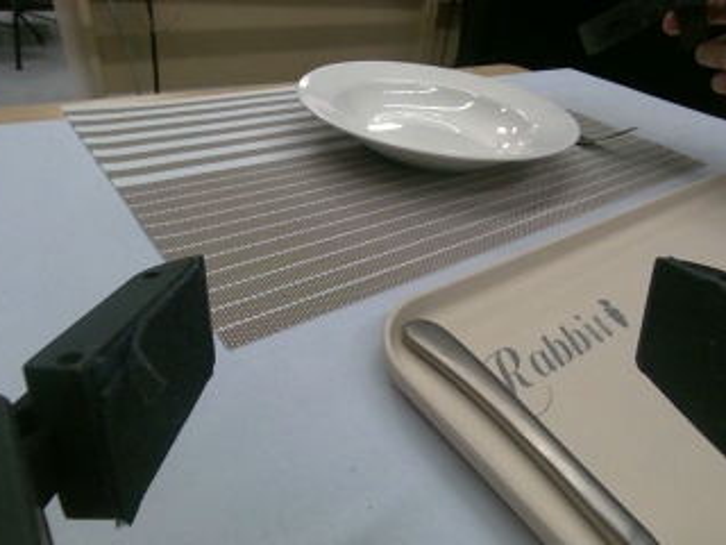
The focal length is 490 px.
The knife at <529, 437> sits 16.7 centimetres from the camera.
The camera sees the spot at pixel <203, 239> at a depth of 25.6 centimetres.
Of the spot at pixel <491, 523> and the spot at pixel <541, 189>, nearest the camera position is the spot at pixel <491, 523>.
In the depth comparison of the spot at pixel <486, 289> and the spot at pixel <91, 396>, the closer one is the spot at pixel <91, 396>.
